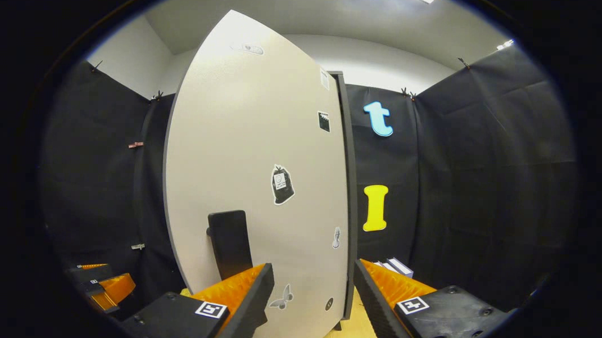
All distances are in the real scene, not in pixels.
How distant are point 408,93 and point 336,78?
28.8cm

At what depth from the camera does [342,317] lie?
9.3 cm

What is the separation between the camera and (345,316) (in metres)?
0.093

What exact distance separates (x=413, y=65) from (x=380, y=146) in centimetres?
30.5

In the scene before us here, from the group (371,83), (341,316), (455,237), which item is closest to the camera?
(341,316)

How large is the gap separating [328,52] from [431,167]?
32.9 centimetres

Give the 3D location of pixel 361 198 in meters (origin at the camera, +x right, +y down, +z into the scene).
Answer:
(0.089, 0.049, 0.257)

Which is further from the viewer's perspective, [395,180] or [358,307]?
[395,180]

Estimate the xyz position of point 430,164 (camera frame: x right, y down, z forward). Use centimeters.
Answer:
(21.3, -1.2, 24.6)

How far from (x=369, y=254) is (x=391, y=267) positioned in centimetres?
11.7

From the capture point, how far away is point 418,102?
0.912ft

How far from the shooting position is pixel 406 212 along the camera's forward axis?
10.14 inches

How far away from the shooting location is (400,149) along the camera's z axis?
0.274 m

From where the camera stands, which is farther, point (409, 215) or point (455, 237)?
point (409, 215)

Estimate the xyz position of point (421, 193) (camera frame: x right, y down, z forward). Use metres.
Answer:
(0.204, 0.044, 0.260)

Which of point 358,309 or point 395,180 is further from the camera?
point 395,180

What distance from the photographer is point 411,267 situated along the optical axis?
0.236 m

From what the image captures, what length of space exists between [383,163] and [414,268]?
223 millimetres

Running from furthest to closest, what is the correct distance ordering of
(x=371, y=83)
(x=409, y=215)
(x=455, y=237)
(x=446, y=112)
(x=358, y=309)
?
(x=371, y=83)
(x=409, y=215)
(x=446, y=112)
(x=455, y=237)
(x=358, y=309)

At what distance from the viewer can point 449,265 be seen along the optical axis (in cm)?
16.1

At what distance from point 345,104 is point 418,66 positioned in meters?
0.429

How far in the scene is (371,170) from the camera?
26.5cm

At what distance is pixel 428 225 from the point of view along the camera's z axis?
9.02 inches
